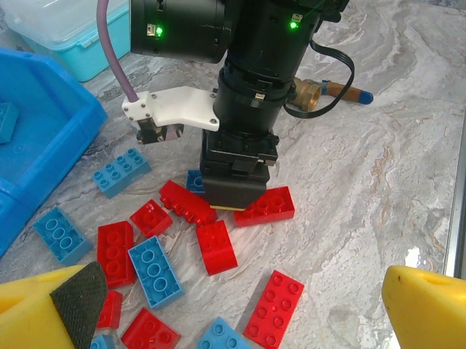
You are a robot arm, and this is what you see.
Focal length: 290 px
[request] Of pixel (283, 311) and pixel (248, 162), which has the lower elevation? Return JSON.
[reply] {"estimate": "pixel (283, 311)"}
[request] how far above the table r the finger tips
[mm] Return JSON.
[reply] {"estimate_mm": 203}
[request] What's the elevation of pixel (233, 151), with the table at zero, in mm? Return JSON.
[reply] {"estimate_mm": 116}
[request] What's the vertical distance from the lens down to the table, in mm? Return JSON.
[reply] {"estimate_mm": 299}
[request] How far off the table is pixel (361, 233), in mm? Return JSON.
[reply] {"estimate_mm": 0}
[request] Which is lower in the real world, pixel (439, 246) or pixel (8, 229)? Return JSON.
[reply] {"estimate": "pixel (439, 246)"}
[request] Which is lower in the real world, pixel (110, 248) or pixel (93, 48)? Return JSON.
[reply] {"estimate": "pixel (110, 248)"}
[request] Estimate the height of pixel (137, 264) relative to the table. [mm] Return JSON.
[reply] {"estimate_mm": 16}
